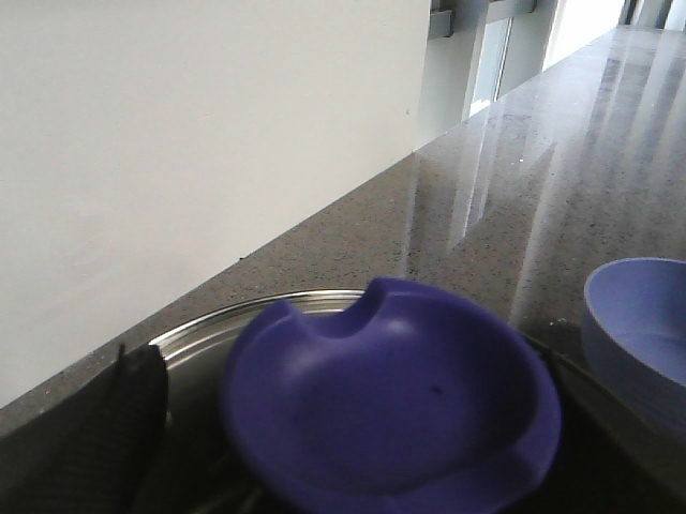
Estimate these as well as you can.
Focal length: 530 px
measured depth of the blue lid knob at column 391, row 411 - 0.095 meters
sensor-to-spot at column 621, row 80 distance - 1.094 meters
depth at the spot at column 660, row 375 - 0.277 meters
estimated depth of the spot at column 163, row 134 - 0.358 meters
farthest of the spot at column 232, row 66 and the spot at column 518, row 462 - the spot at column 232, row 66
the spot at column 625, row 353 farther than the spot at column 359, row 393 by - 0.191 meters
